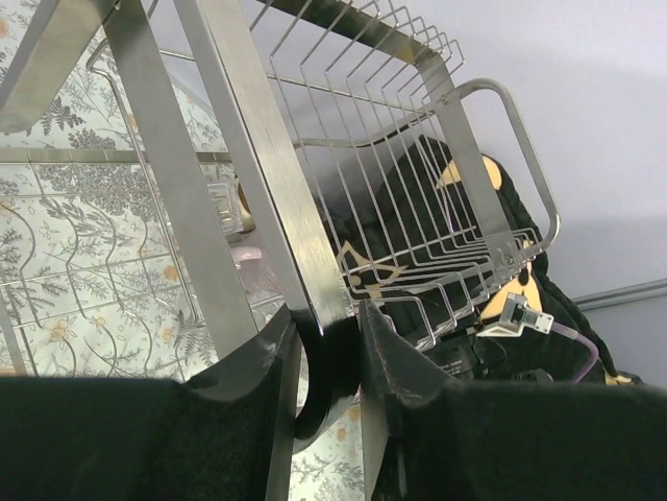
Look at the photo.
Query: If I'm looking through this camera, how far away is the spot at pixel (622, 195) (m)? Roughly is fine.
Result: It's 0.70m away.
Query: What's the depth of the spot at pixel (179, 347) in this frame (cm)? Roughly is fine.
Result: The spot at pixel (179, 347) sits about 51cm away.
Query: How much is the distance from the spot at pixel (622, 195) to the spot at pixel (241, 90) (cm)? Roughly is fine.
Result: It's about 78cm.
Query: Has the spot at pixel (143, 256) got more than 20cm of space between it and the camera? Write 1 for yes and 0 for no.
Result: 1
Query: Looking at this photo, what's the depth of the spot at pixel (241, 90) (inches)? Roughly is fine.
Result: Maybe 5in.
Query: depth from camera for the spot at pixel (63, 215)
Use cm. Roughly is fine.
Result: Estimated at 45cm.
